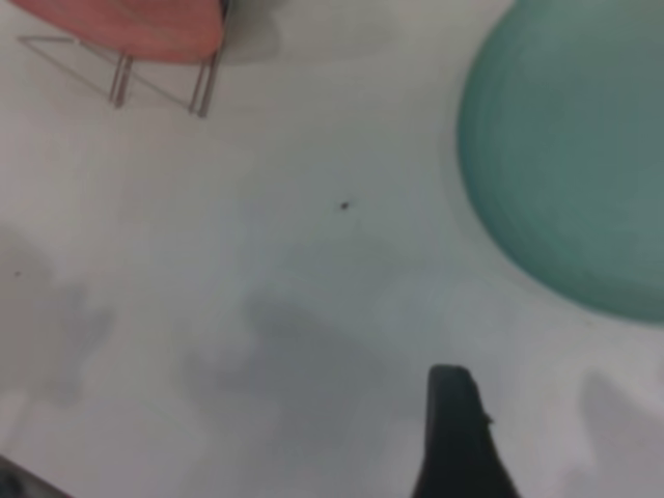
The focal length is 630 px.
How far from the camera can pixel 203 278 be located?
0.430 metres

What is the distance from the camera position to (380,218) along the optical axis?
38.1cm

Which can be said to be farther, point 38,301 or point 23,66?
point 23,66

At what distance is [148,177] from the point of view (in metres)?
0.471

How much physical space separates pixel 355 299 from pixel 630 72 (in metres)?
0.192

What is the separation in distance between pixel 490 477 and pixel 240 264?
34.2cm

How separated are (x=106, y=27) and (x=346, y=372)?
0.292 meters

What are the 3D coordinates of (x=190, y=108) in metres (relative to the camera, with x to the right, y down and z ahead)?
(-0.100, -0.108, 0.467)

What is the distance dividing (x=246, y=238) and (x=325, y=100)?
0.105 m

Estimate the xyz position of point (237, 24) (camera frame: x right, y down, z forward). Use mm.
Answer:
(-65, -168, 464)

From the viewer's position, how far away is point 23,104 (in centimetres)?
55.1

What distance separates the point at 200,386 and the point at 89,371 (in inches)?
3.91

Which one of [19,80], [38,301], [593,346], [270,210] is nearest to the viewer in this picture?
[593,346]

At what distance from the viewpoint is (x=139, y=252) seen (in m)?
0.460

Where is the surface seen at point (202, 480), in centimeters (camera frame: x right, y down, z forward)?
(-7.7, 14.2, 39.9)

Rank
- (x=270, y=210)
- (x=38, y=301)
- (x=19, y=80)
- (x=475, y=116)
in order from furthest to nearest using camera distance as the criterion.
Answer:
(x=19, y=80), (x=38, y=301), (x=270, y=210), (x=475, y=116)

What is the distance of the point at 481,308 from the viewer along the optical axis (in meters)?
0.343

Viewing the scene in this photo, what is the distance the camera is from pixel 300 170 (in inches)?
16.29

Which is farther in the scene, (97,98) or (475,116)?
(97,98)

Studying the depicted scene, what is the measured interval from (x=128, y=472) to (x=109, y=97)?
28.6cm

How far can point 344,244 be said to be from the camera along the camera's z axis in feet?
1.273

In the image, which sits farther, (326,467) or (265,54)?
(265,54)

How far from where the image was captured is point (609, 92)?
0.336 m
